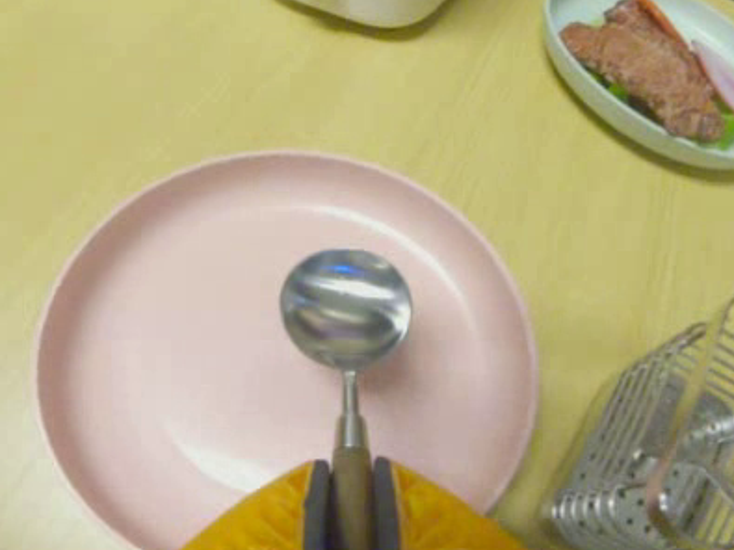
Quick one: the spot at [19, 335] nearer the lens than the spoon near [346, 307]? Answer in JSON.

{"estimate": false}

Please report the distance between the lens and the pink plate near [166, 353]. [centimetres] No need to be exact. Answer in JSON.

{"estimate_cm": 25}

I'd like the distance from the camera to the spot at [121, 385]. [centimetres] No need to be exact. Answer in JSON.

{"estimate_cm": 24}

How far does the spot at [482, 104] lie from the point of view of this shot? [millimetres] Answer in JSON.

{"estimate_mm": 352}

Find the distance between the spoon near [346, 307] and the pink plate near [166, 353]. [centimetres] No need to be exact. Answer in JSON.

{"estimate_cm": 10}

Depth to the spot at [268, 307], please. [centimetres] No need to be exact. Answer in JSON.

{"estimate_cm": 27}

